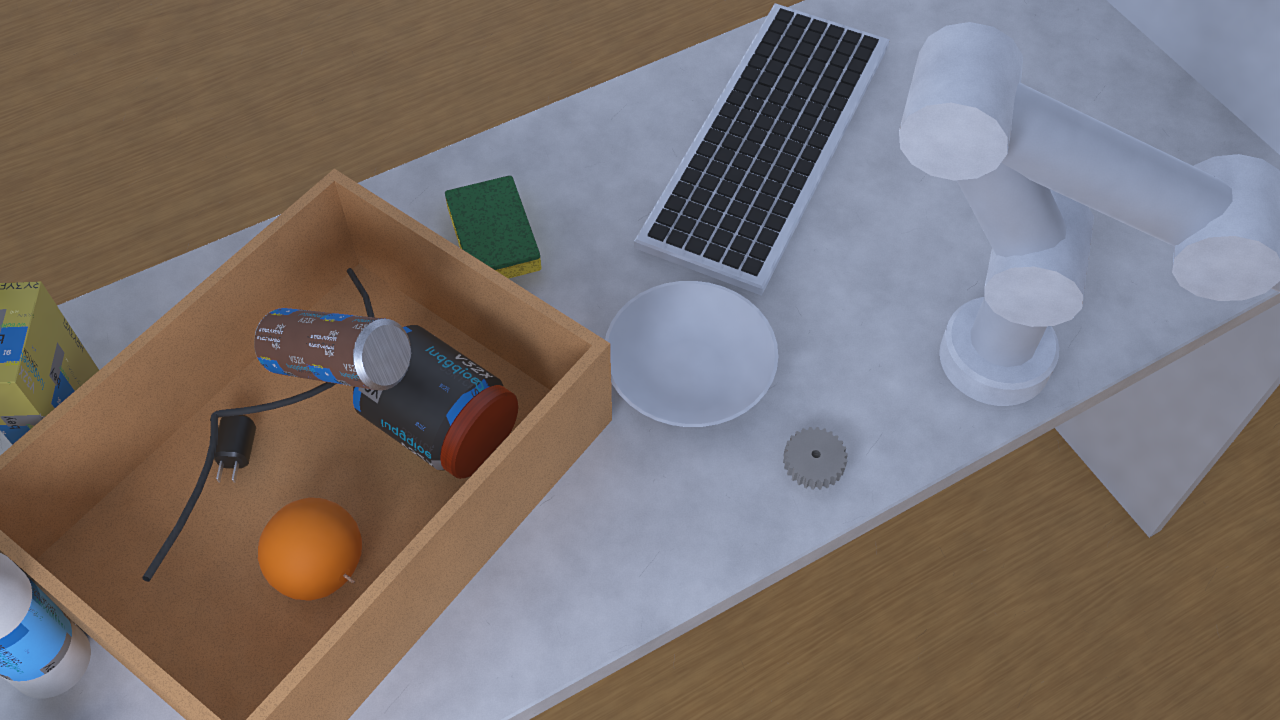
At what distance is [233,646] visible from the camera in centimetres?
98.7

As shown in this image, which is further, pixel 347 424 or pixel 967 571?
pixel 967 571

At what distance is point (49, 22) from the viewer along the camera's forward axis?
7.524 ft

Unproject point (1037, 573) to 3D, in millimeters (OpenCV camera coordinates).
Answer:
(539, 289, 1725)

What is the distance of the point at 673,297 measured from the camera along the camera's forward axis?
114.3 centimetres

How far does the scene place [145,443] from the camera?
1.064 metres

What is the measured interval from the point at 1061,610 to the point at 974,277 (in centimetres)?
70.1

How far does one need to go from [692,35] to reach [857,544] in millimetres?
1014

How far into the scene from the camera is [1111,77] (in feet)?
4.359

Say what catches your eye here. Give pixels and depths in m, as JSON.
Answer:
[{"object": "gear", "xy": [815, 458], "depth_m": 1.067}, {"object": "bowl", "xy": [691, 353], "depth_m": 1.135}]

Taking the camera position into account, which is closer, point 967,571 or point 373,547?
point 373,547

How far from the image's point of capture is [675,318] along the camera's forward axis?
1.147 metres

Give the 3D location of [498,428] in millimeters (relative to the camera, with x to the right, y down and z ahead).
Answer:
(-114, 55, 1023)

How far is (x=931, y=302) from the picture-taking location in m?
1.171

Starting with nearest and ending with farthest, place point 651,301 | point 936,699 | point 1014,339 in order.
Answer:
point 1014,339, point 651,301, point 936,699

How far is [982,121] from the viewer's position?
0.857 m

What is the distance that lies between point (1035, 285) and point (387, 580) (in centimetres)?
53.1

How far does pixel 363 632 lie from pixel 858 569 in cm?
96.9
